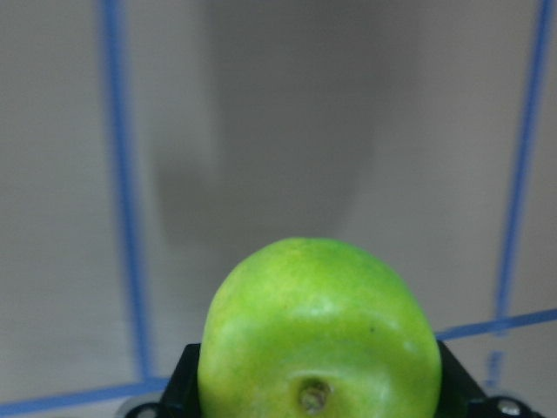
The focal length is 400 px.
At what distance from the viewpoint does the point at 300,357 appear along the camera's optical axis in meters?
0.119

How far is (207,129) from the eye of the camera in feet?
0.717

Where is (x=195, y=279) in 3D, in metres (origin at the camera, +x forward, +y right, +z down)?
(0.240, -0.051, 0.041)

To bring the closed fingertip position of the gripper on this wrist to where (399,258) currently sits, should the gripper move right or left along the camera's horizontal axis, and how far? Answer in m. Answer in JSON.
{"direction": "right", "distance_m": 0.066}

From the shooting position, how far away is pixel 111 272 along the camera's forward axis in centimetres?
22.9

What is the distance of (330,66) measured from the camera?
0.223 metres

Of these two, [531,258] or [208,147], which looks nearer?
[208,147]

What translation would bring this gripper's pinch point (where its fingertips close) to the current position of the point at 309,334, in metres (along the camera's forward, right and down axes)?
(-0.042, -0.004, -0.021)

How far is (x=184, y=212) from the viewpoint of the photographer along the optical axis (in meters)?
0.228

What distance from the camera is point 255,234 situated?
0.240 metres

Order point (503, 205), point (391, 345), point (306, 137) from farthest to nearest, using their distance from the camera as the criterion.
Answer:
point (503, 205), point (306, 137), point (391, 345)

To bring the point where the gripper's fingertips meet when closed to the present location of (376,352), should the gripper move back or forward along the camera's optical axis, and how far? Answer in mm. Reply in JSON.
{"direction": "back", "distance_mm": 41}

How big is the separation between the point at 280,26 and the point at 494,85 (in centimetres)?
13.7

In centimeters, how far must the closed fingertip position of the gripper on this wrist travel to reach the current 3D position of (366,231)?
11.3

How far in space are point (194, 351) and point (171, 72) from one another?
0.140 metres

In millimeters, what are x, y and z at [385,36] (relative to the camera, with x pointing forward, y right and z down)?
(225, 59, -97)

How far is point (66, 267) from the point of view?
0.223 meters

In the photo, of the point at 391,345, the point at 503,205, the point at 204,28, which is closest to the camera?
the point at 391,345

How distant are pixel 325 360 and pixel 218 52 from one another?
0.531ft

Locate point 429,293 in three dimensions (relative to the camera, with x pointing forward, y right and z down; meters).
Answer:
(0.277, 0.102, 0.057)

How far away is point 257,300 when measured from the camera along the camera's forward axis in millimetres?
125

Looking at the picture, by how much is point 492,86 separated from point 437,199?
0.076 metres

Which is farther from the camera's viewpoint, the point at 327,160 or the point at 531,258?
the point at 531,258

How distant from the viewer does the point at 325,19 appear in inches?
8.52

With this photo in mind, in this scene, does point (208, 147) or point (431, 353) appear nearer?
point (431, 353)

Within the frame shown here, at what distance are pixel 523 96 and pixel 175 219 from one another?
226 millimetres

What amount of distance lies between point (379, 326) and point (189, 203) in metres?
0.139
